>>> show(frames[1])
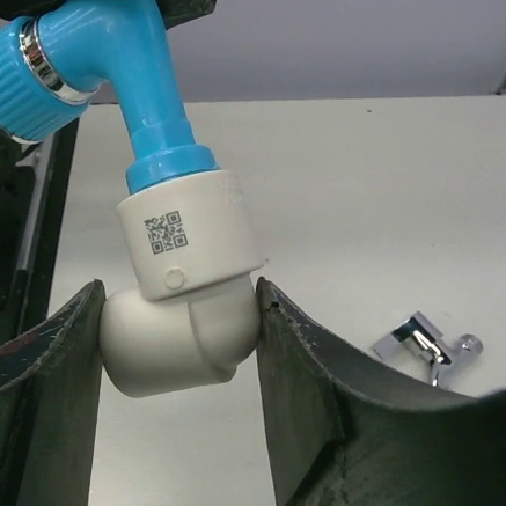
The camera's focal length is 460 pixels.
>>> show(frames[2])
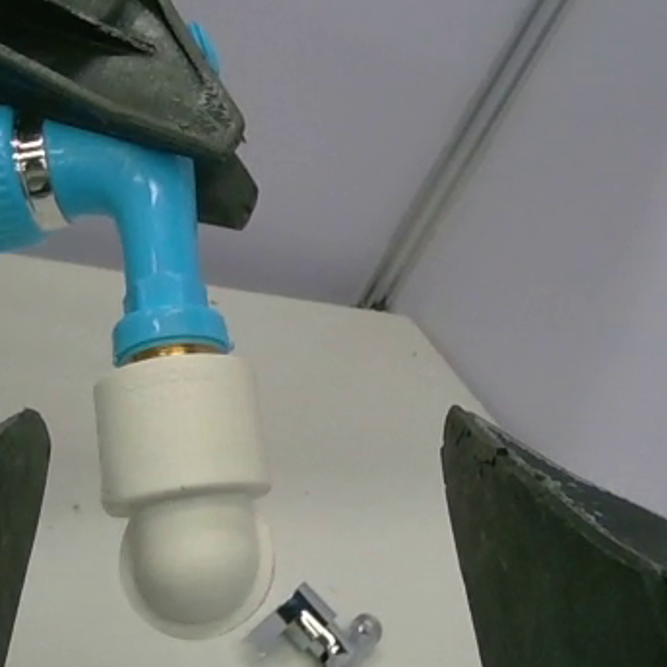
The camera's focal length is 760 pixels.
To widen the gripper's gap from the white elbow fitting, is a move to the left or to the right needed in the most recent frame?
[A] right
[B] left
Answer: A
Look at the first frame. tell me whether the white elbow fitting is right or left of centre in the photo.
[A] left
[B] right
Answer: A
